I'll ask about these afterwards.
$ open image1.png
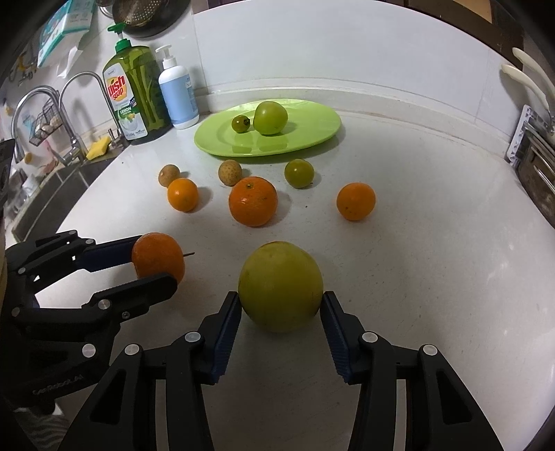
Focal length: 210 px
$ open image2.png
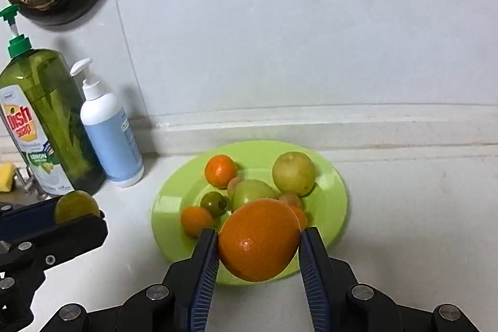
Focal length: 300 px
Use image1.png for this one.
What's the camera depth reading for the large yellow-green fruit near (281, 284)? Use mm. 102 millimeters
